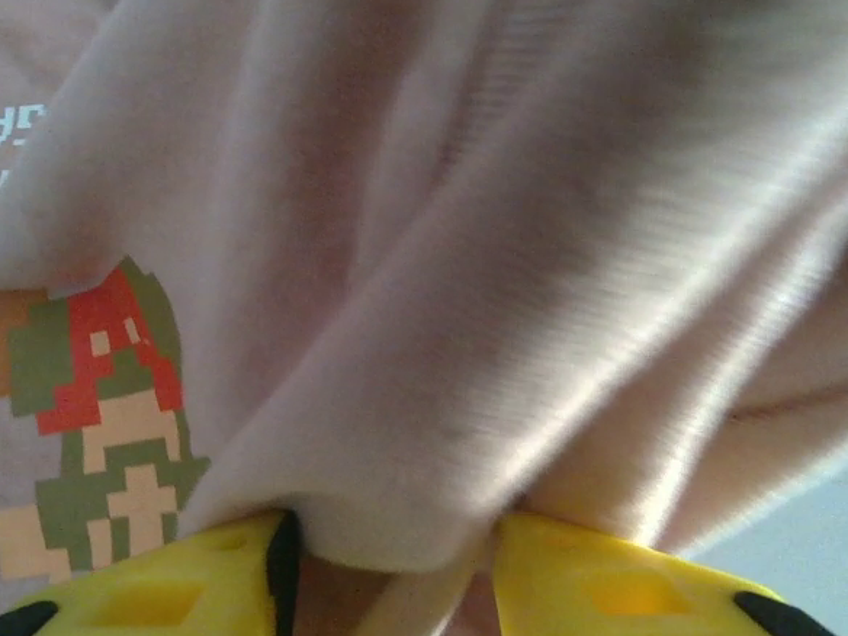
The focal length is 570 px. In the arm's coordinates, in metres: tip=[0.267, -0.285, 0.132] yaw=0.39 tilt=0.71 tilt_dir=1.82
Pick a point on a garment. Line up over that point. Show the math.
Garment: at (401, 360)
Where the gripper would land: (393, 539)
Gap right in the picture ≈ -0.002 m
Gap up in the picture ≈ 0.025 m
Picture right, in the arm's axes = (cos(yaw), sin(yaw)) = (cos(0.39), sin(0.39)) = (0.925, 0.380)
Picture up, in the arm's axes = (-sin(yaw), cos(yaw)) = (-0.380, 0.925)
Move = gap right × picture right + gap up × picture up = -0.002 × (0.925, 0.380) + 0.025 × (-0.380, 0.925) = (-0.011, 0.022) m
Goal = tip + move = (0.267, -0.285) + (-0.011, 0.022) = (0.256, -0.263) m
Distance to move = √((-0.011)² + 0.022²) = 0.025 m
Lined up before moving (within 0.02 m)? 0.025 ≥ 0.02, so no
